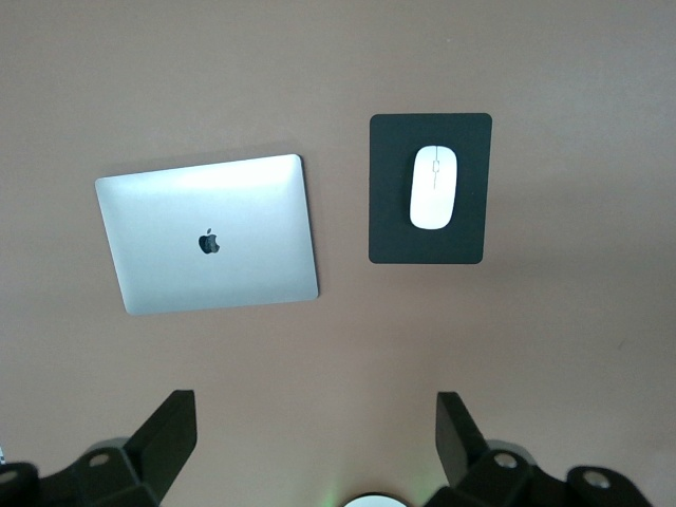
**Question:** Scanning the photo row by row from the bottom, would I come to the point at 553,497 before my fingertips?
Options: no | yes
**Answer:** yes

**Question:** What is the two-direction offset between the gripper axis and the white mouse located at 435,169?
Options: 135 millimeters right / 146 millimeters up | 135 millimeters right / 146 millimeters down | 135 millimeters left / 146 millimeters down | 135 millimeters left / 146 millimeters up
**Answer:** 135 millimeters right / 146 millimeters up

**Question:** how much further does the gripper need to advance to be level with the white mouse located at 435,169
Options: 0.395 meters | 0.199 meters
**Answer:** 0.395 meters

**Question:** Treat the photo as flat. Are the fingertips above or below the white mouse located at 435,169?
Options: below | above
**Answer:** below

